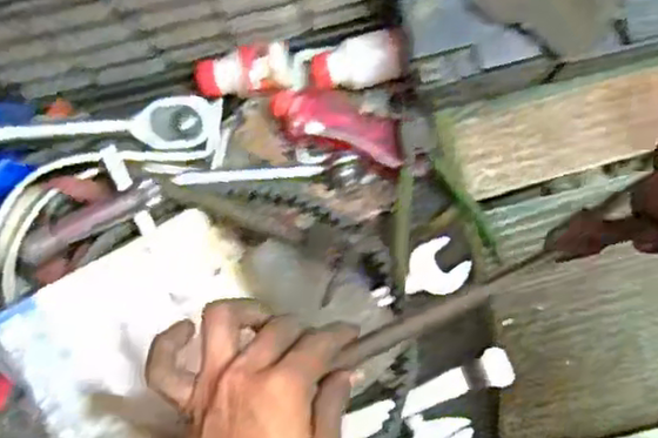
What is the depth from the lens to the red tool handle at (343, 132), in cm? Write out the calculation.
Edge pixels: (268, 103), (401, 145)
Actual size parallel to the image plane ≈ 11.2 cm
Apparent size = √((401 - 268)² + (145 - 103)²) = 139 px
Focal length ≈ 790 px
Depth = focal length · actual size / apparent size = 790 · 11.2 / 139 = 63.7 cm
